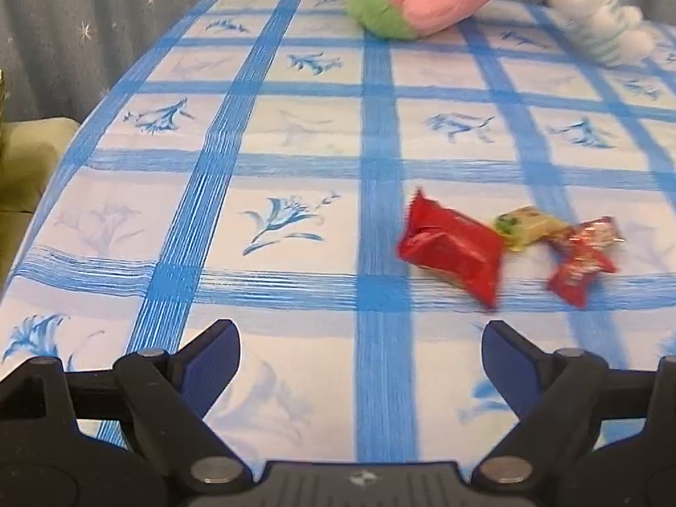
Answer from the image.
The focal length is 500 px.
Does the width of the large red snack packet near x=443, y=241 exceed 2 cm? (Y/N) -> Y.
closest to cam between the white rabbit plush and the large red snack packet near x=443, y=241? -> The large red snack packet is nearer the lens.
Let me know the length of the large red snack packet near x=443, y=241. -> My estimate is 5.5 cm.
